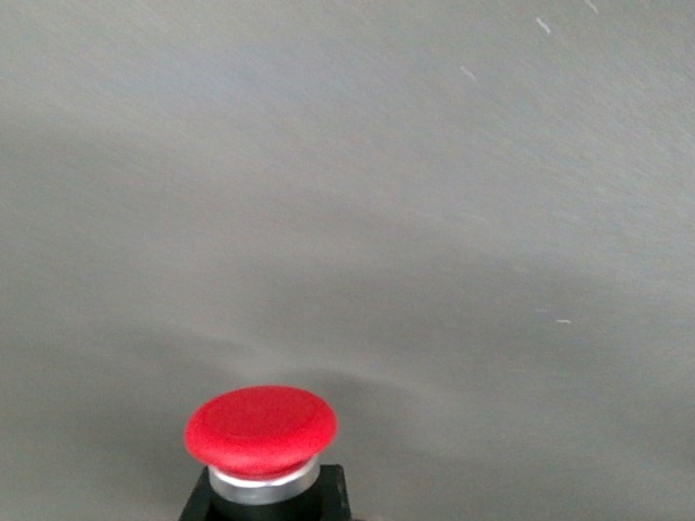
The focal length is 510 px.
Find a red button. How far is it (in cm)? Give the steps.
Position in the image: (256, 433)
Edges: (185, 433), (336, 433)
Size in pixels = 336 - 185 = 151 px
Actual size ≈ 3.8 cm
Depth = focal length · actual size / size in pixels = 510 · 3.8 / 151 = 12.8 cm
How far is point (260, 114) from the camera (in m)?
0.166
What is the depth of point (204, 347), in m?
0.193
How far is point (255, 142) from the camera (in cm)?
16.9
